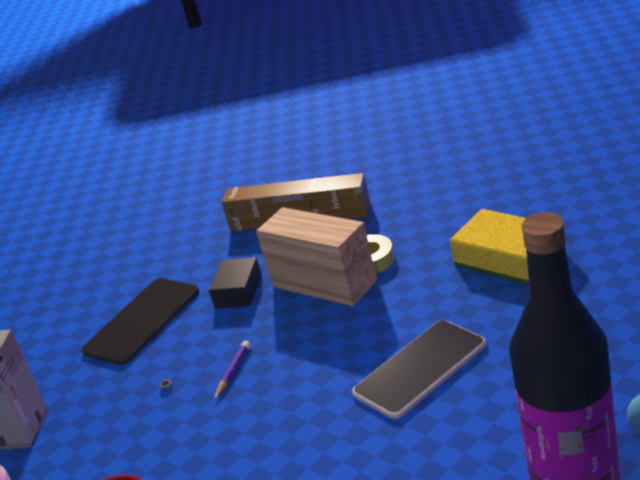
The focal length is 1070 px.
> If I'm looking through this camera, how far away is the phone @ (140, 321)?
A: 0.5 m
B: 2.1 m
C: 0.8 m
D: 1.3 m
D
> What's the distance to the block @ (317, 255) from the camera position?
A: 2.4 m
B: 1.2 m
B
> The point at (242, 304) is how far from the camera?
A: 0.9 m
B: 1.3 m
B
